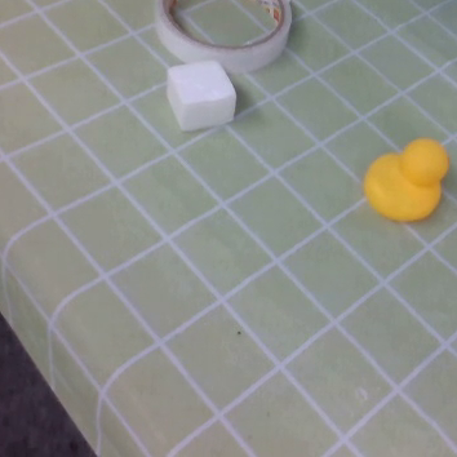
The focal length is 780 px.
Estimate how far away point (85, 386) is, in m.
0.390
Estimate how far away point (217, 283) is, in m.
0.424
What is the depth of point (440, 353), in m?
0.425
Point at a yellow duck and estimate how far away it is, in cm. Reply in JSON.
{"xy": [403, 182], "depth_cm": 46.1}
